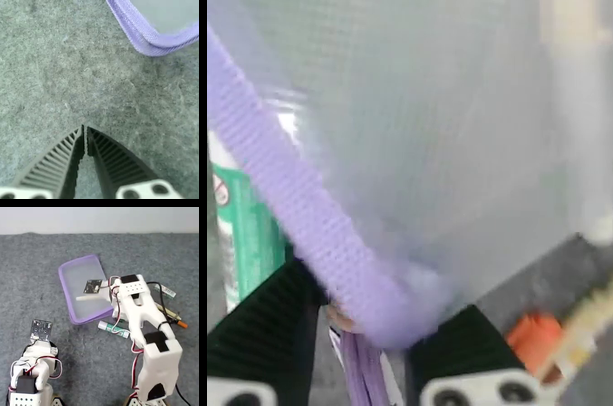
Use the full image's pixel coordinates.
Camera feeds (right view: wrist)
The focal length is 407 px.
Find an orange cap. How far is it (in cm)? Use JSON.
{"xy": [534, 339], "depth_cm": 15.6}
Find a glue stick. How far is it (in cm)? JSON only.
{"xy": [239, 235], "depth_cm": 12.1}
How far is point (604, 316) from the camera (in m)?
0.165
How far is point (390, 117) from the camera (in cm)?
12.5
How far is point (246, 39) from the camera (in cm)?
11.3
